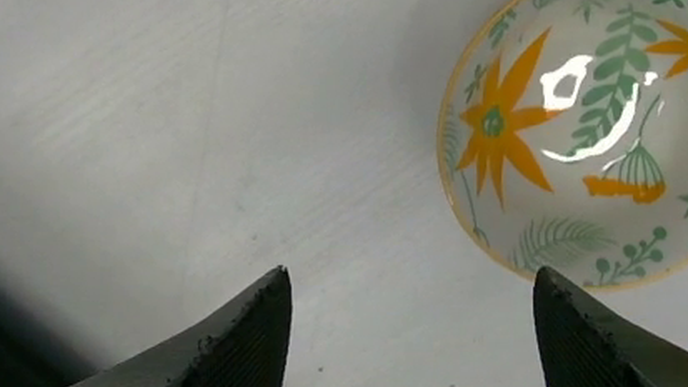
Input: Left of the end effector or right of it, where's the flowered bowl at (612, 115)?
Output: Right
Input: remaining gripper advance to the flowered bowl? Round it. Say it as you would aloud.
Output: Eleven centimetres
